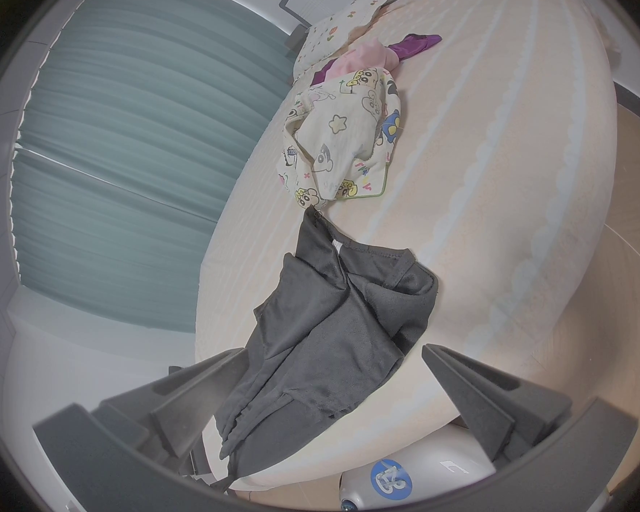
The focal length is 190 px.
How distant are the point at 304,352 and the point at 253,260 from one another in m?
0.300

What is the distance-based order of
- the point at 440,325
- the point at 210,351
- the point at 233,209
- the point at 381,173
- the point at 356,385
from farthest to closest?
the point at 233,209 → the point at 210,351 → the point at 381,173 → the point at 356,385 → the point at 440,325

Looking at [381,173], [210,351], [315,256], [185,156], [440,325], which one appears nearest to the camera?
[440,325]

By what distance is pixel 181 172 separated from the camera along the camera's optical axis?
122.3 centimetres

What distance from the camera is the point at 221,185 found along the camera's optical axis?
1.427 metres

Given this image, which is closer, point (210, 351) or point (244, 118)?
point (210, 351)

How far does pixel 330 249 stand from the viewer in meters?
0.233

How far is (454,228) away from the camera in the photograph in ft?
0.450

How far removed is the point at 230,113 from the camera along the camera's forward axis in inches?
45.11

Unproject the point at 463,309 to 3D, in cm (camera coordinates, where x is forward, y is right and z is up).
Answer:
(11.7, 10.8, -4.0)

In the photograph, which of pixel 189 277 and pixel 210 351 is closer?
pixel 210 351

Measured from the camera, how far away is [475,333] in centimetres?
10.5

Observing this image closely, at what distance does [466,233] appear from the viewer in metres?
0.128

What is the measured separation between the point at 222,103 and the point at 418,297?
1.707 m

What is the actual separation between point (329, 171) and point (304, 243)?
0.356 ft

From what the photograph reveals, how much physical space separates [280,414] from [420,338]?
0.710ft

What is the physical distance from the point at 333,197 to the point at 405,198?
0.096 meters

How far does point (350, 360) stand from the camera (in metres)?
0.162

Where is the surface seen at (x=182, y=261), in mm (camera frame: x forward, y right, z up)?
(1634, -1367, -54)

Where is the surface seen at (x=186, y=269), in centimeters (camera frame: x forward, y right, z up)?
(170.3, -136.8, -13.4)

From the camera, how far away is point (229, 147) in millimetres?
1288

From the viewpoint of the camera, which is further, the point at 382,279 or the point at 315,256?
the point at 315,256
